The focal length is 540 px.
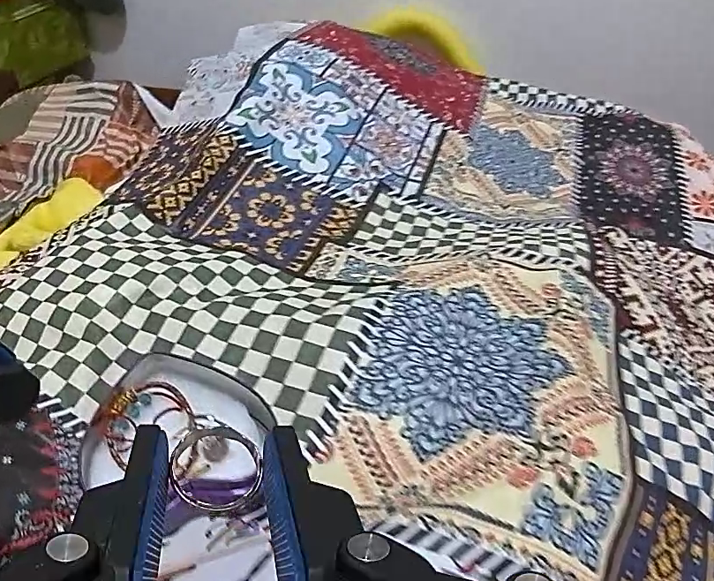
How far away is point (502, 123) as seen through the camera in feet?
2.232

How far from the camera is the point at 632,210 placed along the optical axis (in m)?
0.579

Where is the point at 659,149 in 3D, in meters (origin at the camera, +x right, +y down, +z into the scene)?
(0.412, -0.180, 0.625)

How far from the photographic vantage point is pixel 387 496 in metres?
0.253

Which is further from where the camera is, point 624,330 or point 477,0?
point 477,0

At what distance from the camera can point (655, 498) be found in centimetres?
24.7

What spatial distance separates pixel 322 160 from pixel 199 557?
394 millimetres

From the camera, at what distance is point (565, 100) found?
28.23 inches

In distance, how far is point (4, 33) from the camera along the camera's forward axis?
1152mm

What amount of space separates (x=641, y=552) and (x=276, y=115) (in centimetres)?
48.7

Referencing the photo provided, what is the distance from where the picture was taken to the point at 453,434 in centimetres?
28.5

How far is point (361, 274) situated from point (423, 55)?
47.1cm

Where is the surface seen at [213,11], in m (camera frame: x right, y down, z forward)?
(-0.367, -0.805, 1.383)

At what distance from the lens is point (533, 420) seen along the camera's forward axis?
27.2cm

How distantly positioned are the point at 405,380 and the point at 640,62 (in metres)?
1.247

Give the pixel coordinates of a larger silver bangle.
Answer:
(225, 433)

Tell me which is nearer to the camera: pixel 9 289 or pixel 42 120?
pixel 9 289

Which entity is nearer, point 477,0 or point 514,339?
point 514,339
